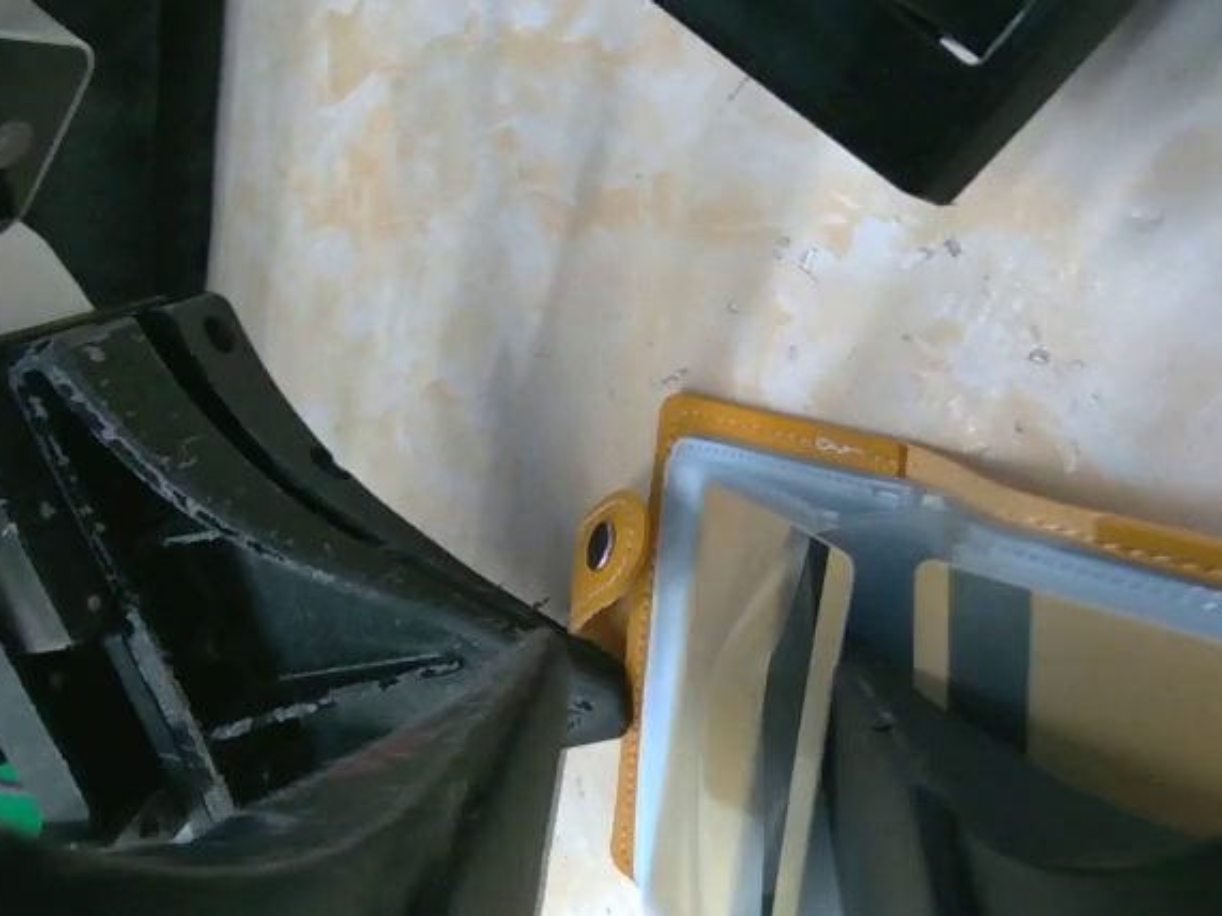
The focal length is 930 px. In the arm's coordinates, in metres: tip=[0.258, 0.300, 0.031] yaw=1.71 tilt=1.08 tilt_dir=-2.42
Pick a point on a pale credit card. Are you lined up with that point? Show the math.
Pale credit card: at (788, 707)
Spot straight below the gripper: (727, 642)
Offset right in the picture ≈ 0.018 m
Offset up in the picture ≈ -0.007 m
Picture right, in the arm's axes = (cos(yaw), sin(yaw)) = (cos(1.71), sin(1.71)) = (-0.139, 0.990)
Picture up, in the arm's axes = (-sin(yaw), cos(yaw)) = (-0.990, -0.139)
Move = offset right · picture right + offset up · picture up = 0.018 · (-0.139, 0.990) + (-0.007) · (-0.990, -0.139) = (0.004, 0.019) m
Goal = tip + move = (0.258, 0.300) + (0.004, 0.019) = (0.262, 0.319) m
Length of the move = √(0.004² + 0.019²) = 0.019 m
Lined up (within 0.02 m)? 0.019 < 0.02, so yes
